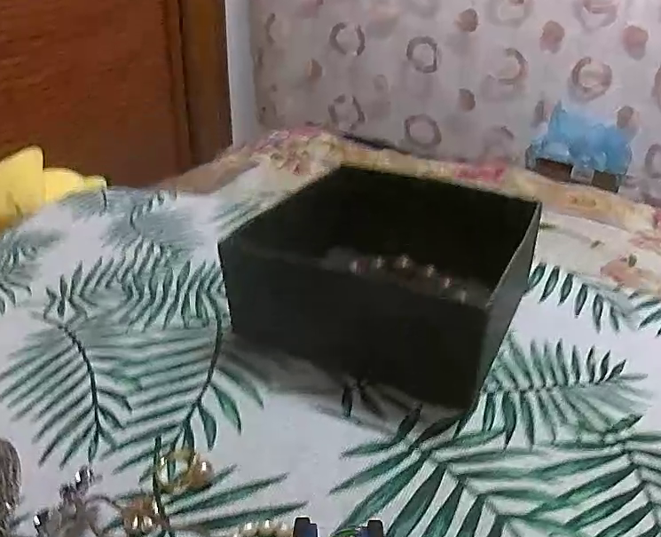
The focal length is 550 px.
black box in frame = yes
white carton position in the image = not visible
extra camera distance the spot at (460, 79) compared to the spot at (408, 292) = 6 ft
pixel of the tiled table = no tiled table visible
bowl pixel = no bowl visible
